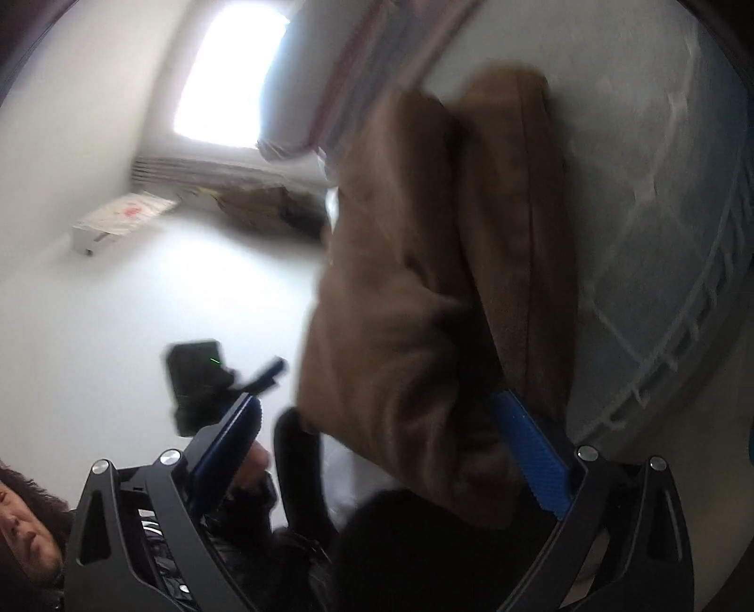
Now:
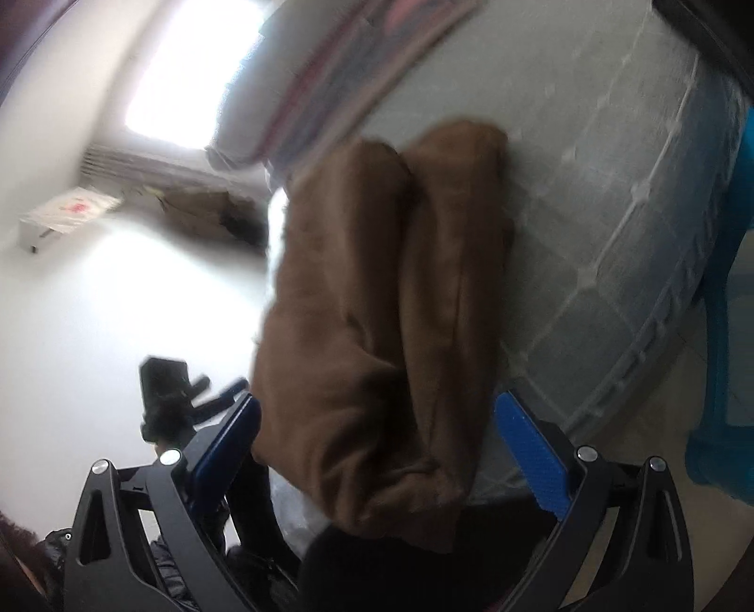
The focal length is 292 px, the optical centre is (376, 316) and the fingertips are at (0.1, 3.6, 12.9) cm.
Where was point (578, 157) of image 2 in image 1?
[613, 84]
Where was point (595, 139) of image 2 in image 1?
[625, 66]
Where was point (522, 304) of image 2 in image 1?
[580, 233]
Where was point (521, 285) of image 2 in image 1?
[576, 214]
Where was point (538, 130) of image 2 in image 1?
[572, 69]
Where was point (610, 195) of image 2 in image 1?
[650, 111]
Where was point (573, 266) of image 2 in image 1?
[628, 181]
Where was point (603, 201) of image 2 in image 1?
[645, 117]
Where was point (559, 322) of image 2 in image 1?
[623, 243]
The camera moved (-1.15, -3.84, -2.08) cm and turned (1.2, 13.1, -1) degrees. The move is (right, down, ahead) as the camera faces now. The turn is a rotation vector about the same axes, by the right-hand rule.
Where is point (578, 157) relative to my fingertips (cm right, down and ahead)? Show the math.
Same point in image 1: (613, 84)
Lens distortion: too large to triangulate
Depth by eye ~ 16.4 cm
Right of the camera ~ 16.1 cm
Down from the camera ~ -12.7 cm
From the fingertips = (right, down, depth) - fingertips = (16.1, -12.7, 16.4) - (0.1, 3.6, 12.9) = (16.0, -16.3, 3.5) cm
Between the fingers? no
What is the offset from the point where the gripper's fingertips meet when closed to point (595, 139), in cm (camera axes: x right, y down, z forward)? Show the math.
Same point in image 1: (625, 66)
Lens distortion: too large to triangulate
Depth by eye ~ 15.1 cm
Right of the camera ~ 17.7 cm
Down from the camera ~ -14.3 cm
From the fingertips = (right, down, depth) - fingertips = (17.7, -14.3, 15.1) - (0.1, 3.6, 12.9) = (17.6, -17.9, 2.2) cm
Between the fingers? no
